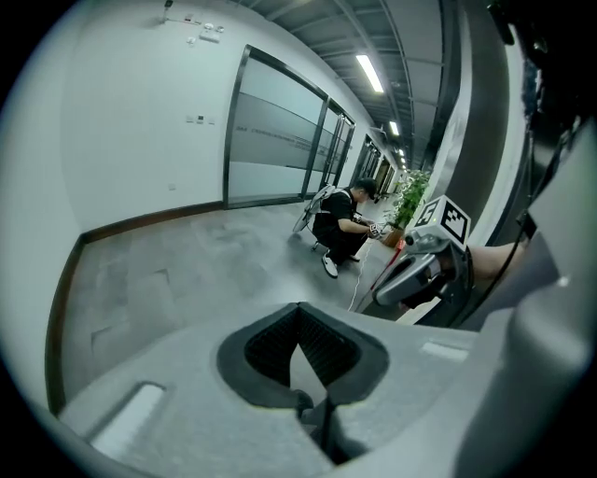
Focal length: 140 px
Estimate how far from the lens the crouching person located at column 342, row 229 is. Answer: roughly 129 cm
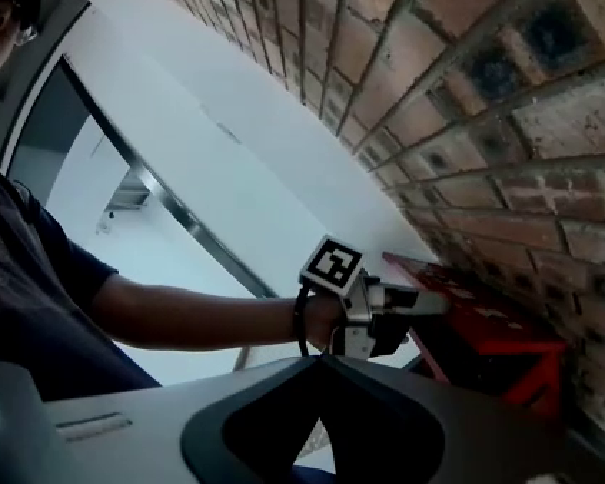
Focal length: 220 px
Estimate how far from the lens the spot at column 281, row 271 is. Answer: roughly 78 cm
